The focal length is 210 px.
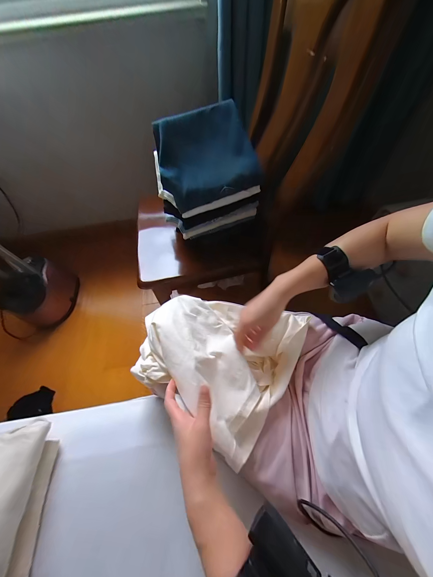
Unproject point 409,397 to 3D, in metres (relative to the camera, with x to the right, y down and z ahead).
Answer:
(0.181, 0.102, 0.197)

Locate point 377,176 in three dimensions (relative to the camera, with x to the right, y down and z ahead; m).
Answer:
(0.844, -0.585, 1.098)

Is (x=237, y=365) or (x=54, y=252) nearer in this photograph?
(x=237, y=365)

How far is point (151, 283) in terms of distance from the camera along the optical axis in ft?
2.213

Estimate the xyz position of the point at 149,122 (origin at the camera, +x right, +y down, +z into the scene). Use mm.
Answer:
(-352, -873, 1100)

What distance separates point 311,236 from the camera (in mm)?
903

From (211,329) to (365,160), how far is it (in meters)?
1.152

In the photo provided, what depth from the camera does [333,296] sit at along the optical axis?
33.5 cm

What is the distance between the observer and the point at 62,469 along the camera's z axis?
1.296ft

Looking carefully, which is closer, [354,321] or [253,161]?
[354,321]

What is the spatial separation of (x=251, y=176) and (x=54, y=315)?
1110 millimetres

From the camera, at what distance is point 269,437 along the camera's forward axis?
0.360m

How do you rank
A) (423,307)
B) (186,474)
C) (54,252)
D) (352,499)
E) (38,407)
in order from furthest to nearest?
(54,252) → (38,407) → (352,499) → (186,474) → (423,307)

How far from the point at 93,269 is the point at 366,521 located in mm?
1300

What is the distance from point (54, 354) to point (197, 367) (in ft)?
3.265

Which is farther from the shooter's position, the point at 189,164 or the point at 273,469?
the point at 189,164

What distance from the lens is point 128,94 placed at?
3.329 ft

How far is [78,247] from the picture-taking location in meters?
1.085

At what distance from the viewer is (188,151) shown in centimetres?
53.1

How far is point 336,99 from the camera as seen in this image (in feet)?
1.419

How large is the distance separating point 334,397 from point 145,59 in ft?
3.894

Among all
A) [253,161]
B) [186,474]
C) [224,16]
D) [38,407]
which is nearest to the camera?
[186,474]

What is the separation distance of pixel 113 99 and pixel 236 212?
1.047m
